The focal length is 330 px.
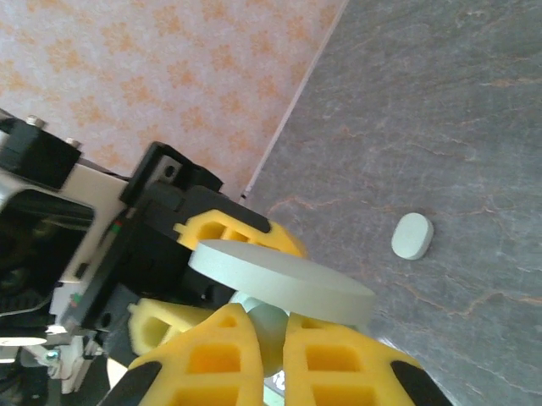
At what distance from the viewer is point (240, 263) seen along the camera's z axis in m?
0.09

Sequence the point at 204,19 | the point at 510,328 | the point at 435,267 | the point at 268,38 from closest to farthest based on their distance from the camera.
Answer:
the point at 510,328 → the point at 435,267 → the point at 204,19 → the point at 268,38

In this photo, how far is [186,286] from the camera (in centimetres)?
17.5

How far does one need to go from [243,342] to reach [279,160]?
2.097 ft

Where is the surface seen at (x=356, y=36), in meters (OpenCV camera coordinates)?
(0.158, -0.313, 0.629)

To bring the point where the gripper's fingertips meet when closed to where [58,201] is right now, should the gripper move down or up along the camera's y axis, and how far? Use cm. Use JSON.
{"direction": "up", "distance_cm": 3.5}

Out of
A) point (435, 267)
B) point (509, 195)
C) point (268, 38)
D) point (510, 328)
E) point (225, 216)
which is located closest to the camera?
point (225, 216)

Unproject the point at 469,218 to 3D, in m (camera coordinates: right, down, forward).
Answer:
(0.233, 0.022, 0.392)

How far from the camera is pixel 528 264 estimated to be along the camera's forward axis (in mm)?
338

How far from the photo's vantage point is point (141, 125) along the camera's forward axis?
0.66m

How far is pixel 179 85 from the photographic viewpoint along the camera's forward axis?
66.6 centimetres

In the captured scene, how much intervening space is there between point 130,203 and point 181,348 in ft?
0.35

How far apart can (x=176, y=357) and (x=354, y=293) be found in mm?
45

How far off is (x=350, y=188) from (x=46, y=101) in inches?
21.24

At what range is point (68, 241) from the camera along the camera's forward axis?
0.12 meters

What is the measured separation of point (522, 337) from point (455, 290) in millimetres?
74

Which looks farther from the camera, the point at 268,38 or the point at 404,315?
the point at 268,38

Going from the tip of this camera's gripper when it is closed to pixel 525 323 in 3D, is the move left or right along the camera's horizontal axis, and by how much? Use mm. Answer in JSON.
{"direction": "right", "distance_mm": 249}

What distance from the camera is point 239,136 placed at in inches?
30.70

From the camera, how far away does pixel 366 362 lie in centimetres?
6.5

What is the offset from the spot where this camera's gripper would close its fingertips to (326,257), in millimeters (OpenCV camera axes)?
(83, 57, 441)

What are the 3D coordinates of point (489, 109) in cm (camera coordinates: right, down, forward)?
(26.9, -11.3, 40.9)

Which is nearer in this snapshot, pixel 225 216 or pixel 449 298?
pixel 225 216

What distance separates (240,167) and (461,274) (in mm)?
554

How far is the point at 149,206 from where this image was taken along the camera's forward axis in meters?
0.14

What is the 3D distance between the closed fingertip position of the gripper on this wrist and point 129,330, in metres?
0.07
